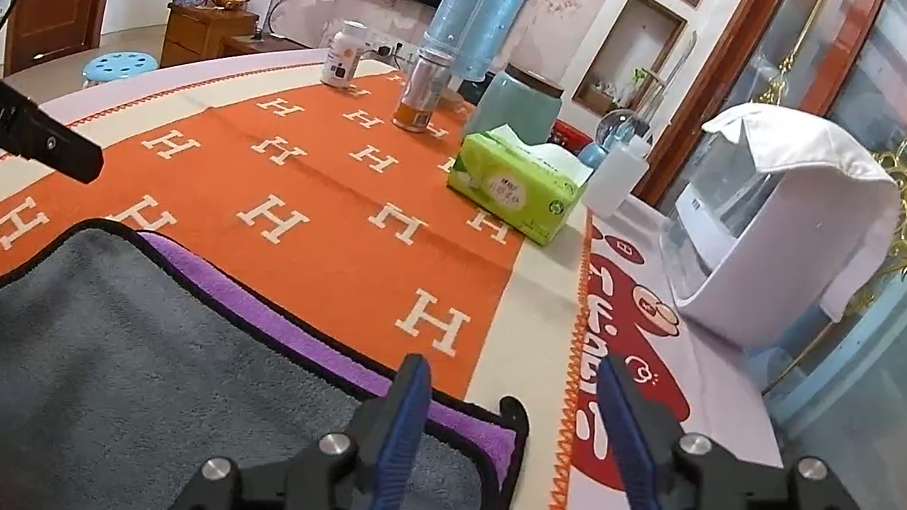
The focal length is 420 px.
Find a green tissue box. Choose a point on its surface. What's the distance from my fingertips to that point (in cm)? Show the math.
Where the fingertips would meet: at (516, 369), depth ≈ 12.9 cm
Green tissue box: at (532, 187), depth ≈ 42.1 cm
Ahead = object depth − fingertip depth = 42.1 − 12.9 = 29.2 cm
Right of the fingertips ≈ 1.8 cm
Down from the fingertips ≈ -10.5 cm
Straight-line distance = √(ahead² + right² + down²) = √(29.2² + 1.8² + (-10.5)²) = 31.1 cm
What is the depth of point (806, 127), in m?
0.353
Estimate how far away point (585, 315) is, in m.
0.371
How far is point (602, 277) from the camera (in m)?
0.455
